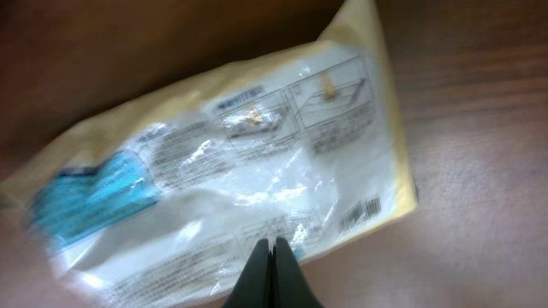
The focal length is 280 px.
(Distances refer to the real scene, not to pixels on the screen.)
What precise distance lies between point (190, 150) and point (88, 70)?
0.250 ft

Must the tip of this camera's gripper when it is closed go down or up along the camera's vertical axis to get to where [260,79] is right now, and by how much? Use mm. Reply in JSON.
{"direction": "up", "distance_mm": 67}

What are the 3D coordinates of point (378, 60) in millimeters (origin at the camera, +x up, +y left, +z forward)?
(46, -50, 134)

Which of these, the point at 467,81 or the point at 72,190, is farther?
the point at 467,81

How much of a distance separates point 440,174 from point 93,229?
0.696 ft

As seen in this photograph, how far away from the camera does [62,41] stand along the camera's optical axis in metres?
0.14

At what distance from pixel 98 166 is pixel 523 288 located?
0.33 m

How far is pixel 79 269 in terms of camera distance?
143mm

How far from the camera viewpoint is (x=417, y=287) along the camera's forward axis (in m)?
0.22

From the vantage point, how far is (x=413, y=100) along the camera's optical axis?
0.553 ft

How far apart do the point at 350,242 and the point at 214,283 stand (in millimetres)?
100

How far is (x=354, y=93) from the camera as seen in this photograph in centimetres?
13.2

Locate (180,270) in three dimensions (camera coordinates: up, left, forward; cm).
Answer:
(-6.4, 5.2, 15.3)

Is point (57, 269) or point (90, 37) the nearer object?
point (90, 37)

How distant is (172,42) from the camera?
5.80 inches

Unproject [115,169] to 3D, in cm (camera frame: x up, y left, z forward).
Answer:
(-0.7, 7.6, 13.3)

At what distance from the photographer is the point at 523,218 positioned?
0.21 meters

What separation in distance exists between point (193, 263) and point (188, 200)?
38 mm

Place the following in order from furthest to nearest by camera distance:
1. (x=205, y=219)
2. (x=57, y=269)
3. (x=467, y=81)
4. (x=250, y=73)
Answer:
(x=57, y=269) > (x=467, y=81) > (x=205, y=219) > (x=250, y=73)

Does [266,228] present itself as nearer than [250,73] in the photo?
No

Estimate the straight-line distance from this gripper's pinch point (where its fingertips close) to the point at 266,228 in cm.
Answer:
5.7

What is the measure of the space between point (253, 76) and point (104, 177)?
87 millimetres

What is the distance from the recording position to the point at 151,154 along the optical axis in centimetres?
13.1

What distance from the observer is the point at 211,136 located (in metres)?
0.13

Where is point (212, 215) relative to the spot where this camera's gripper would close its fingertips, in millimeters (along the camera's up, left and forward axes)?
(2, 31, 51)

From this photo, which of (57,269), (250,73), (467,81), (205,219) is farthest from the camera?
(57,269)

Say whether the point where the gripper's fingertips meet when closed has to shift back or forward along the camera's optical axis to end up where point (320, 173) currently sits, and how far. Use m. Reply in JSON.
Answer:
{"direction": "forward", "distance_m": 0.048}
